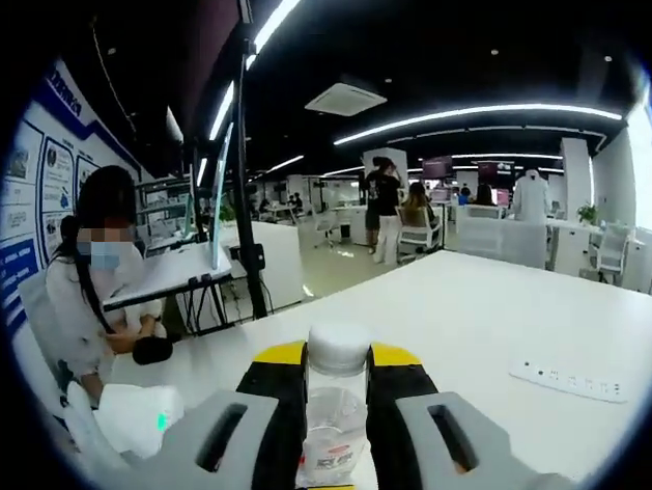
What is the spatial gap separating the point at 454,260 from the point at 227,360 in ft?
2.63

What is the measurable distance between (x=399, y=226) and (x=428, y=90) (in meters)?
2.21

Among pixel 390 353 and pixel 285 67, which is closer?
pixel 390 353

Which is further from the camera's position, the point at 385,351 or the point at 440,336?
the point at 440,336

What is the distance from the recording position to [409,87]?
8.041ft

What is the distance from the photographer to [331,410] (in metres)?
0.21

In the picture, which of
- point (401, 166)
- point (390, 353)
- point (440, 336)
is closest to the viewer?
point (390, 353)

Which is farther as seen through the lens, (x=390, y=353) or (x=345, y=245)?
(x=345, y=245)

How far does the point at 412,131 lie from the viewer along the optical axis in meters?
4.36

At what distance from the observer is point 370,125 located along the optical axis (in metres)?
3.97

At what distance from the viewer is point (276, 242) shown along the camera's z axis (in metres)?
1.88

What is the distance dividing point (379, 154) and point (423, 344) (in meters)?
4.86

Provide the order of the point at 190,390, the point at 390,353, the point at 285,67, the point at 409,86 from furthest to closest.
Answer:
the point at 409,86 > the point at 285,67 > the point at 190,390 > the point at 390,353

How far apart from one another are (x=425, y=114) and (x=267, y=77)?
9.324ft

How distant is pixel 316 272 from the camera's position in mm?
2954

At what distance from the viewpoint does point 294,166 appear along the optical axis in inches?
192.29

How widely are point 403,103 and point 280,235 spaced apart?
10.116 ft

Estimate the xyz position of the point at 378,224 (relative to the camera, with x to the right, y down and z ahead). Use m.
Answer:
(0.782, -0.301, 3.173)

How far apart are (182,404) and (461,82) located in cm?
374.2

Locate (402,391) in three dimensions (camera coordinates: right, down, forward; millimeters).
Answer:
(27, 53, 63)

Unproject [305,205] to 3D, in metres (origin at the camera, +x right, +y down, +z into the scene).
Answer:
(-0.472, -0.905, 4.901)

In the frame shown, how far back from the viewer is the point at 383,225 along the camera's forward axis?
293.5 centimetres

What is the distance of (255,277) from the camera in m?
0.51
